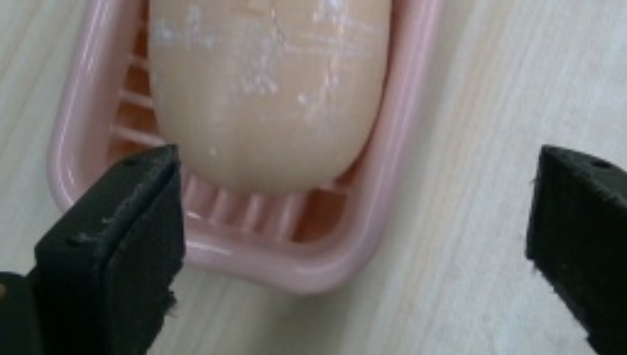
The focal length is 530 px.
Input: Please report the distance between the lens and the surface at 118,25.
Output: ~13.4 centimeters
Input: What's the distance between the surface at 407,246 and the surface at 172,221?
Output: ~8.6 centimeters
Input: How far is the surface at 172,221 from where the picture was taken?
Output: ~9.0 centimeters
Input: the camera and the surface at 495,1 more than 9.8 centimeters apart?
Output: yes
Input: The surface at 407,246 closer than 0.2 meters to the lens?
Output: yes
